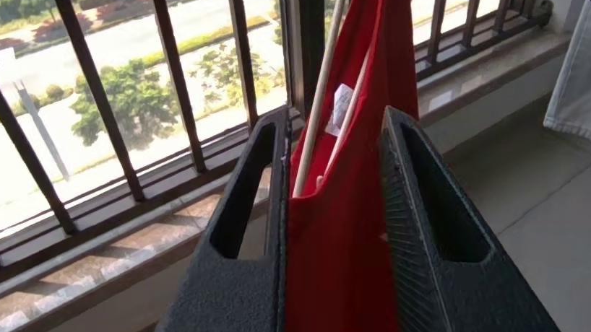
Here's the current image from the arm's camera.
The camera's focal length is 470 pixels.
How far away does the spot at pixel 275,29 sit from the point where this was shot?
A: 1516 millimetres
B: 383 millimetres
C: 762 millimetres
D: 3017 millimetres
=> C
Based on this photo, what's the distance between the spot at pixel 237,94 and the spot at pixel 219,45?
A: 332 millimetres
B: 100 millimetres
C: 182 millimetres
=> B
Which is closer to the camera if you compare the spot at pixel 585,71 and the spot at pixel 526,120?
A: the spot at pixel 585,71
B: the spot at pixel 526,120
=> A
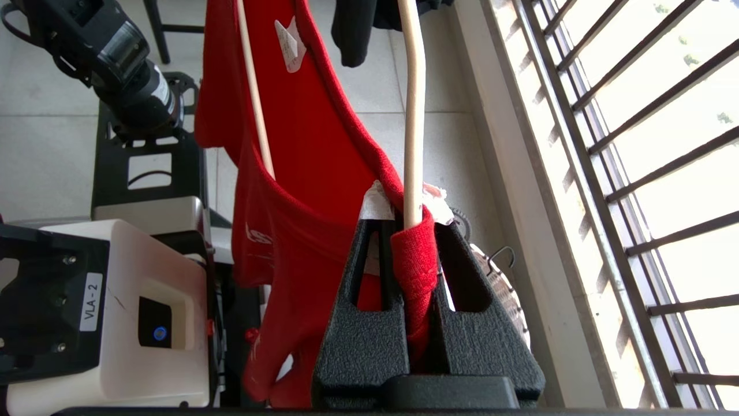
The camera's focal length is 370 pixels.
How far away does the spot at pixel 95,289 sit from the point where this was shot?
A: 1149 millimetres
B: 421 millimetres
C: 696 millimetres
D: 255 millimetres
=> D
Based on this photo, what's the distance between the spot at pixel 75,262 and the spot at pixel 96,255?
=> 12 millimetres
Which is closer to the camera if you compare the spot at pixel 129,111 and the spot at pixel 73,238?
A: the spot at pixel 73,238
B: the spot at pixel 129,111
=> A
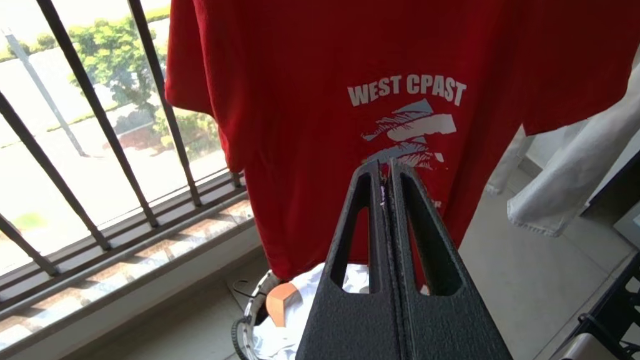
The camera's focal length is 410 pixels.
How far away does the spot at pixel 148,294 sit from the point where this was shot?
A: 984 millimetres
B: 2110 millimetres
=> A
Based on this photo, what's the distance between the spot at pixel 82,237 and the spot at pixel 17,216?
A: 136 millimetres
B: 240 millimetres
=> A
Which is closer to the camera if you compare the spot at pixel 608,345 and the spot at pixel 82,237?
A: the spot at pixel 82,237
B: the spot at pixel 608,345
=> B
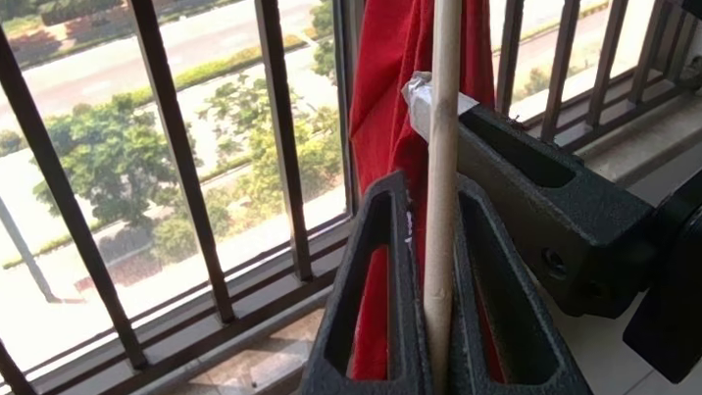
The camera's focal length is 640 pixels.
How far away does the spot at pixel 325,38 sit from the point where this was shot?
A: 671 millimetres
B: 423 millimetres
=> A
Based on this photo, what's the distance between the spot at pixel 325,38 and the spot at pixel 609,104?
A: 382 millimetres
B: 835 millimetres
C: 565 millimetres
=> C
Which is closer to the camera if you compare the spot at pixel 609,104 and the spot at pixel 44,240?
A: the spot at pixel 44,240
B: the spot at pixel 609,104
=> A
